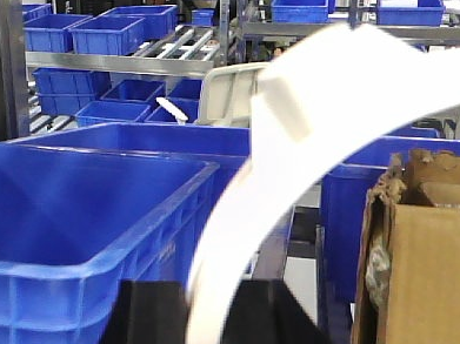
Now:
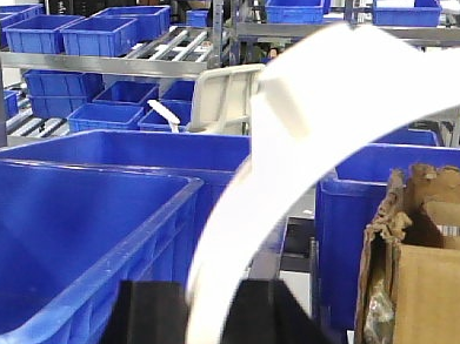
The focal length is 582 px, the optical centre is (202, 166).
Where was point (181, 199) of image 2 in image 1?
[201, 179]
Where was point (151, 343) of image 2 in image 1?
on the gripper
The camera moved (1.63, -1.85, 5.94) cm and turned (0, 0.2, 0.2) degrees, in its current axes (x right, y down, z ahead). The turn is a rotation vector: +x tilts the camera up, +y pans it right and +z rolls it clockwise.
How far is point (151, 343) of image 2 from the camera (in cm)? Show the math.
In image 1: it moves with the camera, so can't triangulate
Depth by eye ≈ 9.5 cm
